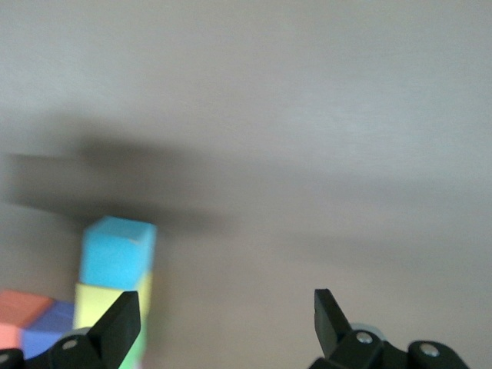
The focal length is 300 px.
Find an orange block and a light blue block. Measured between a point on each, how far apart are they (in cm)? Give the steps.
Orange block: pixel (21, 307), depth ≈ 36.9 cm
Light blue block: pixel (117, 244), depth ≈ 32.1 cm
Difference in the image plane ≈ 16.8 cm
Depth difference = 36.9 − 32.1 = 4.8 cm
Straight-line distance = √(difference in the image plane² + depth difference²) = √(16.8² + 4.8²) = 17.5 cm
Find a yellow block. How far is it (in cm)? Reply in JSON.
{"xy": [94, 300], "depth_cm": 32.9}
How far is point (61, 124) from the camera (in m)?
0.35
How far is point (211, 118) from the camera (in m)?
0.36
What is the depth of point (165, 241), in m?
0.39
